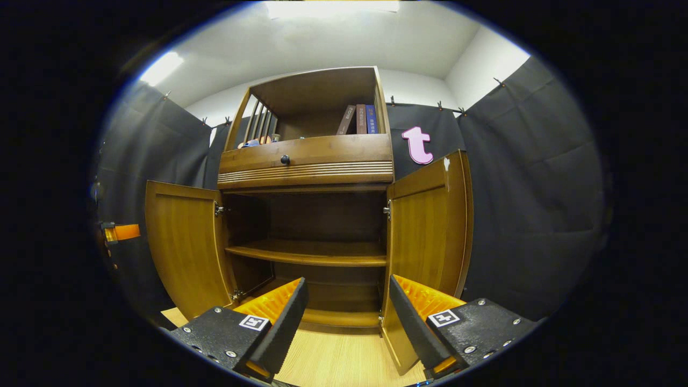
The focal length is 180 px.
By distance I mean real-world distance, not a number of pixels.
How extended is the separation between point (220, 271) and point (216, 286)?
7.0 cm

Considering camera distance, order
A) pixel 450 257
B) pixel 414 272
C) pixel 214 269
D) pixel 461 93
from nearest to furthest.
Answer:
pixel 450 257, pixel 414 272, pixel 214 269, pixel 461 93

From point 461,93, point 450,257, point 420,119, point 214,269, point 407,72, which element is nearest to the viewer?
point 450,257

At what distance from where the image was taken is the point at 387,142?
42.2 cm

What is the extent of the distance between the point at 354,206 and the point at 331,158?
0.38m

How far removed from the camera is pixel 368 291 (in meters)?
0.69

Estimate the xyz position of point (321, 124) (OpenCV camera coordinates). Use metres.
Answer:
(-0.127, -0.431, 0.819)

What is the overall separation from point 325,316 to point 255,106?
106.2 cm

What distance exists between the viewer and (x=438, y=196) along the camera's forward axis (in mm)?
186

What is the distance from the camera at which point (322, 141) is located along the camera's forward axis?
434mm

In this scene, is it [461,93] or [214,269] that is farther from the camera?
[461,93]

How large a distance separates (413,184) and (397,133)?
33.83 inches

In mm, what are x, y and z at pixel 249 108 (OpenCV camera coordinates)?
(-839, -879, 1134)

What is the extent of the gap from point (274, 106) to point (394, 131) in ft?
2.39

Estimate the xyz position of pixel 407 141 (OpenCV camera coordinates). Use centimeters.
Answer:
(37.9, -39.0, 95.4)

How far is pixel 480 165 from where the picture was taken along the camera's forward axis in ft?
2.68

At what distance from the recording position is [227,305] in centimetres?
38.5

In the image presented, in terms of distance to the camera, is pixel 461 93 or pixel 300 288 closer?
pixel 300 288

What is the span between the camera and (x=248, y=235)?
0.60 metres

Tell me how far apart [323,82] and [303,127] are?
1.022 ft

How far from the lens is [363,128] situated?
2.103 feet

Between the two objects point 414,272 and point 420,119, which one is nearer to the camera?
point 414,272

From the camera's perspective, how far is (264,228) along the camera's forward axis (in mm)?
739
